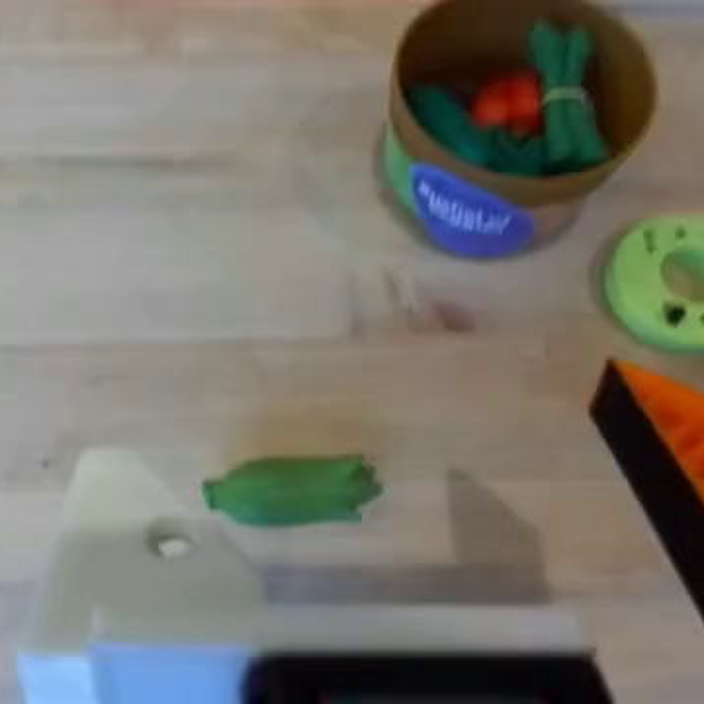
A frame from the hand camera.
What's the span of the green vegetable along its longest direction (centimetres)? around 9.3 cm
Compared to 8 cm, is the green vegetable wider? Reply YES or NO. NO
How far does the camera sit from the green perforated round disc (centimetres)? around 43.1 cm
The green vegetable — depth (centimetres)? around 36.5 cm
